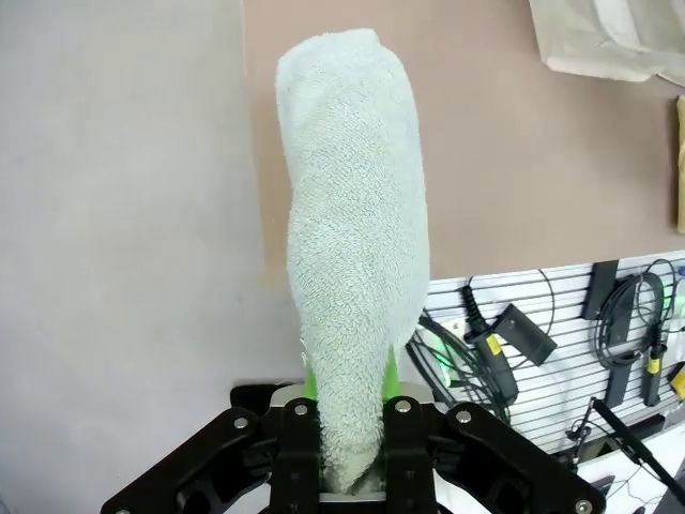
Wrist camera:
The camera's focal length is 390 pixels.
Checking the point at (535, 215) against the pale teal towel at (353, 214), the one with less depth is the pale teal towel at (353, 214).
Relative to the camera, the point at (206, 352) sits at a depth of 55.8 inches.
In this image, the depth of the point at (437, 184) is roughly 17.8 inches.
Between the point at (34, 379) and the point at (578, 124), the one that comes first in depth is the point at (578, 124).
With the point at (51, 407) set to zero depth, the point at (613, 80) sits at -42.3 inches.
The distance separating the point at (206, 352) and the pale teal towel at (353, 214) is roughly 56.0 inches.
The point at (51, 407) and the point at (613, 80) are 94.2 inches apart.
